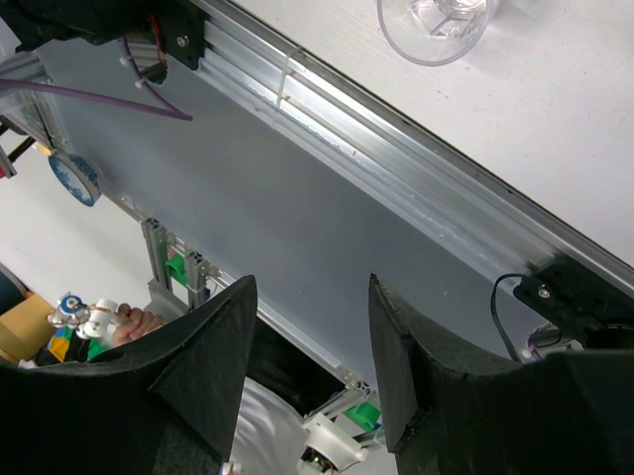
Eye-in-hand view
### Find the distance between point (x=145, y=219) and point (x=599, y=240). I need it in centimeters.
80.4 cm or so.

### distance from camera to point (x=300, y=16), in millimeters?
I'd estimate 334 mm.

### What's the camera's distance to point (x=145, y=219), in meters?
About 0.834 m from the camera.

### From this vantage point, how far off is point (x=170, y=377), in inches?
2.7 in, roughly.

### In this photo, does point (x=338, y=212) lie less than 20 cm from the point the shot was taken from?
No

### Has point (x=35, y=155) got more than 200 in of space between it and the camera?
No

